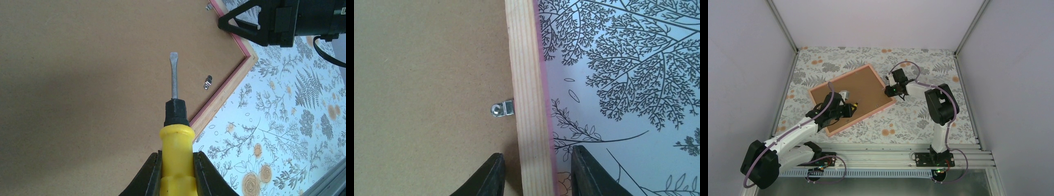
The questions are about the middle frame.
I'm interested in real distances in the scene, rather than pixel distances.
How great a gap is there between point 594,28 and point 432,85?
109mm

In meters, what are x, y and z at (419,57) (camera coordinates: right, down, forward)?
(-0.077, -0.030, 0.123)

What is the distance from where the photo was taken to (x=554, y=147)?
101 millimetres

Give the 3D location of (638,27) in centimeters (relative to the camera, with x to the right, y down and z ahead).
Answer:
(6.0, -3.9, 9.4)

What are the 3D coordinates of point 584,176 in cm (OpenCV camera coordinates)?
(2.2, 3.0, 6.7)

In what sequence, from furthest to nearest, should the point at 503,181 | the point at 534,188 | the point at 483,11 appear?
the point at 483,11 → the point at 534,188 → the point at 503,181

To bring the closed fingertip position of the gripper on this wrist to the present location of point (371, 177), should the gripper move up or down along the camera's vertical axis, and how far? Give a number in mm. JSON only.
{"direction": "down", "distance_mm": 22}

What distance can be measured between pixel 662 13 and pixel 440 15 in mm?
135

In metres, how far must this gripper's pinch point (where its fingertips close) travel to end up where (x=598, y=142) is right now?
0.039

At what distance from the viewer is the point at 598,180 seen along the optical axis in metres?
0.062

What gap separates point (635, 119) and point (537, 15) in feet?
0.251

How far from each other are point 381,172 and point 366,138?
0.095ft

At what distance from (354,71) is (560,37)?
0.161 metres

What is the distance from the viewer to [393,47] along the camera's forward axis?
13.0 cm

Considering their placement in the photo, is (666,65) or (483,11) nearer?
(666,65)

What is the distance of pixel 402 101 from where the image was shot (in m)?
0.124

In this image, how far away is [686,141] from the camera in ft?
0.280

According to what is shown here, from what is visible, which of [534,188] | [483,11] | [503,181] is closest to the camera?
[503,181]

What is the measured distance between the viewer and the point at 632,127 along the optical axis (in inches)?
3.61

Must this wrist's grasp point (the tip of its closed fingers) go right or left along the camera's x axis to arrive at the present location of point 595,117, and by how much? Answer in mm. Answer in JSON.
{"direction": "right", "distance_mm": 35}

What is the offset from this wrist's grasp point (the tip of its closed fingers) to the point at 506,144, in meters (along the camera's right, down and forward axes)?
(-0.014, -0.007, 0.008)

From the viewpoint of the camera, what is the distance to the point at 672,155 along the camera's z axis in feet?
0.284

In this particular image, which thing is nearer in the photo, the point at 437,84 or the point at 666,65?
the point at 666,65

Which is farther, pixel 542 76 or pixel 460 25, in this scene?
pixel 460 25

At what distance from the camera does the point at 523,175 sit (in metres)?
0.087

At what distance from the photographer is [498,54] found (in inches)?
4.24

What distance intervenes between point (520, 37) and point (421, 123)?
0.289 feet
